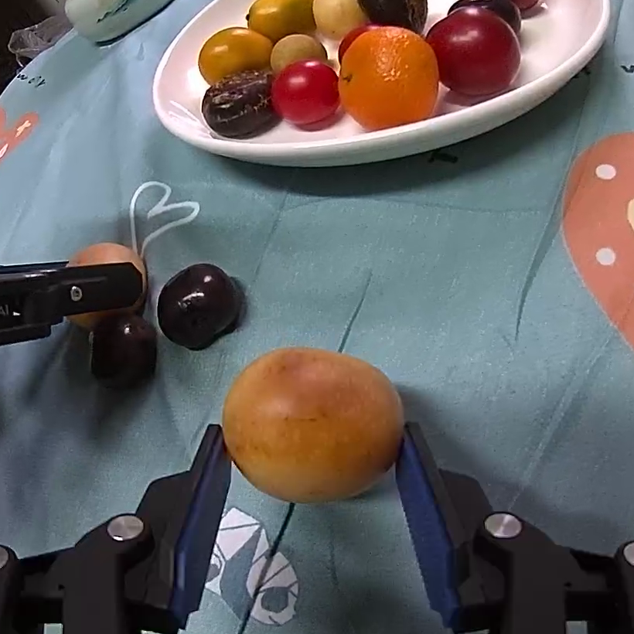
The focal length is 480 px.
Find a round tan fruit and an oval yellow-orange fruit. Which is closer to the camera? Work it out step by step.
Round tan fruit: pixel (105, 253), depth ≈ 19.6 cm
Oval yellow-orange fruit: pixel (311, 420), depth ≈ 9.8 cm
Depths: 9.8 < 19.6
Closer: oval yellow-orange fruit
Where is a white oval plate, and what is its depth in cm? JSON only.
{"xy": [564, 29], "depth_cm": 18.0}
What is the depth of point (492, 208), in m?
0.164
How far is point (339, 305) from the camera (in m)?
0.169
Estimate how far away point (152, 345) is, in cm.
18.2
